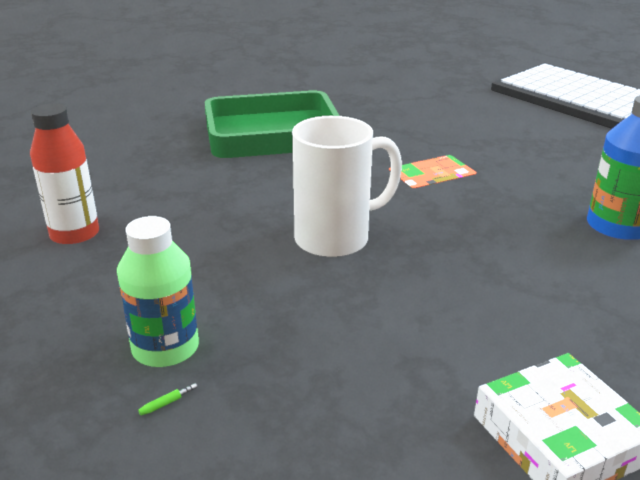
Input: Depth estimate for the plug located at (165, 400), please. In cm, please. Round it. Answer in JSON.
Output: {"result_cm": 49}
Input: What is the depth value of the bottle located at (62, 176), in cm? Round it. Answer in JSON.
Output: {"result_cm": 63}
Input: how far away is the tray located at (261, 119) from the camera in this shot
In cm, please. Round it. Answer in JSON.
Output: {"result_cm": 93}
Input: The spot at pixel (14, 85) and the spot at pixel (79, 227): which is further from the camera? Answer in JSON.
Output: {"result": "spot at pixel (14, 85)"}
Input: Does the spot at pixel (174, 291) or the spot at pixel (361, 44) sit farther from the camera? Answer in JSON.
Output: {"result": "spot at pixel (361, 44)"}
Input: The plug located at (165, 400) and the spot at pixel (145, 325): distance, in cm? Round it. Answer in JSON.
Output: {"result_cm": 6}
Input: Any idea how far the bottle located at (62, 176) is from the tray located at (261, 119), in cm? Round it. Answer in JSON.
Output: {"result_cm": 35}
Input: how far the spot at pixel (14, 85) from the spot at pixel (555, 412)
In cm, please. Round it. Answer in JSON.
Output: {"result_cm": 91}
